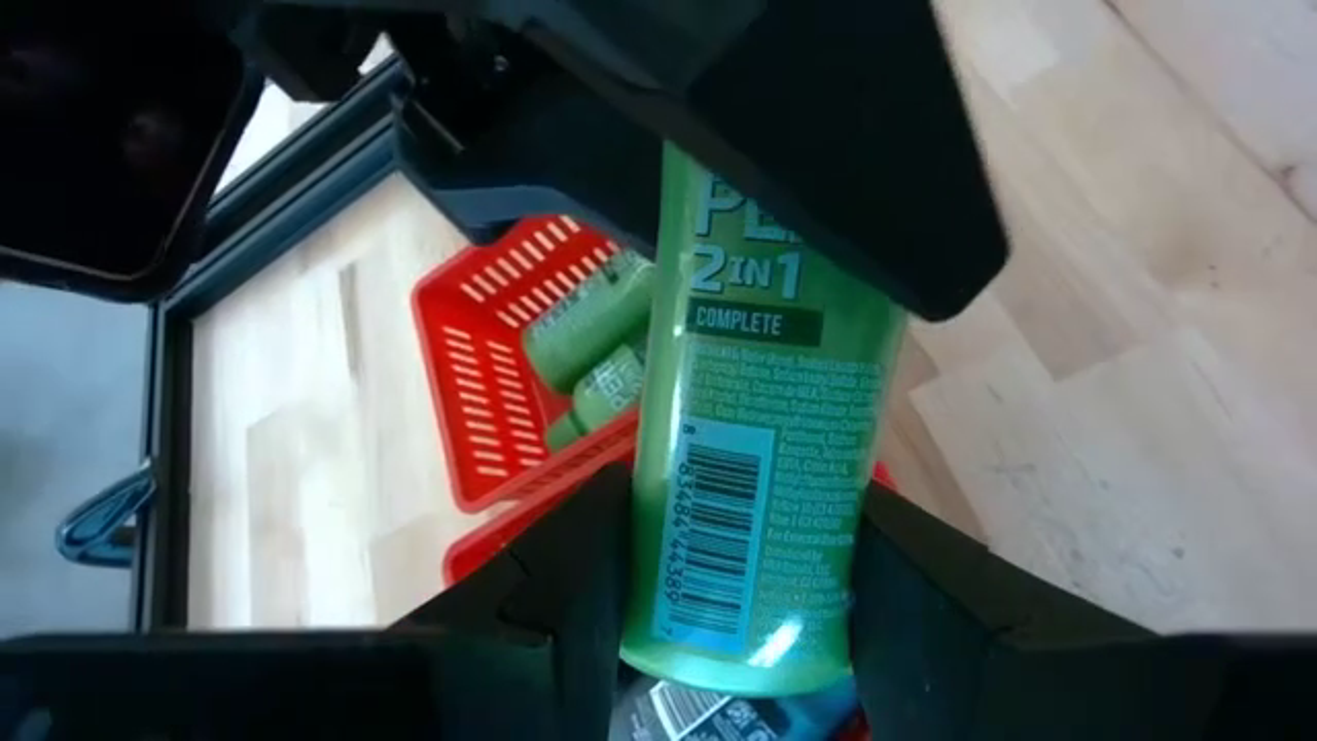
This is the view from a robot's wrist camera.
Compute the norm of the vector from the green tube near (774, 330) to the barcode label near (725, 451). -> about 1.6 cm
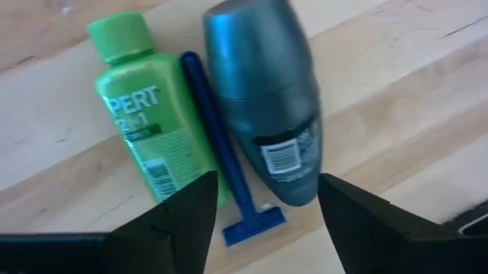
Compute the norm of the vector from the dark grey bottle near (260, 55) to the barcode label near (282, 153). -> about 4.6 cm
